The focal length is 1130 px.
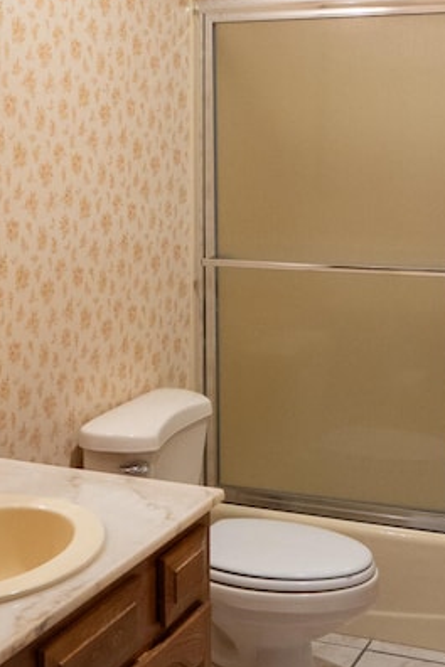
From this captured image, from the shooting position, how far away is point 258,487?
3.72 meters

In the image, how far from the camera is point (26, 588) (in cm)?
181

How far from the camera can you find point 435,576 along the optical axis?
11.2 ft

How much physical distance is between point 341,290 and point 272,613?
43.8 inches

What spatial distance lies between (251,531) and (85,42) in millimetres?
1368

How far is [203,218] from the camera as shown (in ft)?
11.7

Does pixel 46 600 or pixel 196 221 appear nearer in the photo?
pixel 46 600

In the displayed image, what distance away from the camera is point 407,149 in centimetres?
336

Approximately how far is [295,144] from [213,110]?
0.29 meters

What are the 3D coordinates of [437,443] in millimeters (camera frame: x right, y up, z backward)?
(649, -330, -3462)

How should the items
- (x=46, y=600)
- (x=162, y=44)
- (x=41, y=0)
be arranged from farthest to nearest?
(x=162, y=44), (x=41, y=0), (x=46, y=600)

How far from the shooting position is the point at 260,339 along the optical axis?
11.9 ft

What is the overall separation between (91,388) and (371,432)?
98 cm

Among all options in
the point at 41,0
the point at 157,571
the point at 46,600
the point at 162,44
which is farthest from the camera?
the point at 162,44

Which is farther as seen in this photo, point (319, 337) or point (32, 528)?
point (319, 337)

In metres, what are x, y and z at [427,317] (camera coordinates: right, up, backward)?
(0.61, 0.05, -3.40)

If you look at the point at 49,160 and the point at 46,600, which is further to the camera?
the point at 49,160

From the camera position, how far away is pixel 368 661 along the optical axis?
336cm

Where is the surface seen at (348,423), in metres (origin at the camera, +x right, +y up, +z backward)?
(0.39, -0.28, -3.57)

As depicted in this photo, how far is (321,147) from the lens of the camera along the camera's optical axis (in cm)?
347

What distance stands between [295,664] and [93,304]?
106 cm

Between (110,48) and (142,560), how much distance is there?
1496mm

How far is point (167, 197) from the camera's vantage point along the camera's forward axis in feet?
11.1
